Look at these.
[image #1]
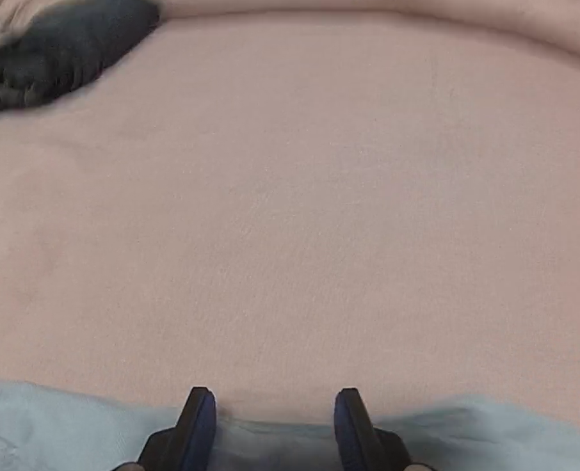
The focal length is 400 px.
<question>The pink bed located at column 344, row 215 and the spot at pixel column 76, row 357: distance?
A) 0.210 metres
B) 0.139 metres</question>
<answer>B) 0.139 metres</answer>
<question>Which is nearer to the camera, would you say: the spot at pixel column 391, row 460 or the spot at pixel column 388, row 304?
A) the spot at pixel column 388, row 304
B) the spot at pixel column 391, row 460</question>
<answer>B) the spot at pixel column 391, row 460</answer>
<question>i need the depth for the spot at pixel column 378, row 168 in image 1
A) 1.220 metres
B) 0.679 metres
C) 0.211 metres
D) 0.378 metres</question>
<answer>C) 0.211 metres</answer>
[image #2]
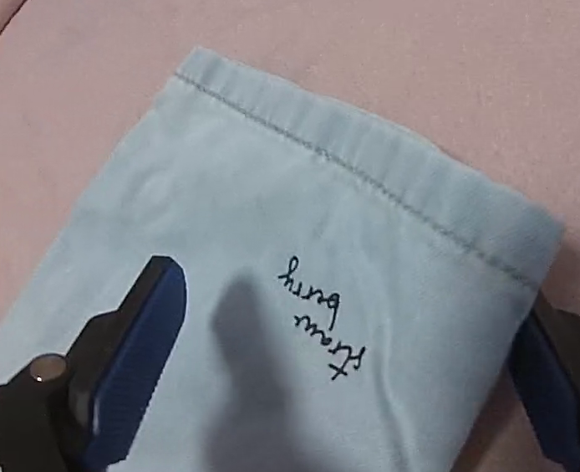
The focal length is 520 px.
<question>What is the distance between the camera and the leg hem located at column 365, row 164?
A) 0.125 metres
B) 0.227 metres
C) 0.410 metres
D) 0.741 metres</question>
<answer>A) 0.125 metres</answer>
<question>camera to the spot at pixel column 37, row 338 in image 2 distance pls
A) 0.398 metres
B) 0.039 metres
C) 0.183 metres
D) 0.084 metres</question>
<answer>C) 0.183 metres</answer>
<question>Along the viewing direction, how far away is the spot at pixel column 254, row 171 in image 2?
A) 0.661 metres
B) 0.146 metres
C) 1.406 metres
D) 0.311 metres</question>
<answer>B) 0.146 metres</answer>
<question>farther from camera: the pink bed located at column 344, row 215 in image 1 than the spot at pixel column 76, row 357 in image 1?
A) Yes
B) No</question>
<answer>A) Yes</answer>
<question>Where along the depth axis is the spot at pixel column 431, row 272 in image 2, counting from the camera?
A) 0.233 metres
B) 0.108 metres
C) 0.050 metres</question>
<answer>B) 0.108 metres</answer>
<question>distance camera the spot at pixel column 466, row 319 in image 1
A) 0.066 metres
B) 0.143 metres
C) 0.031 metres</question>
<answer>B) 0.143 metres</answer>
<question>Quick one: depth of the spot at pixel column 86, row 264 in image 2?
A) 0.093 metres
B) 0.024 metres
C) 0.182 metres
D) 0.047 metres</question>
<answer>C) 0.182 metres</answer>
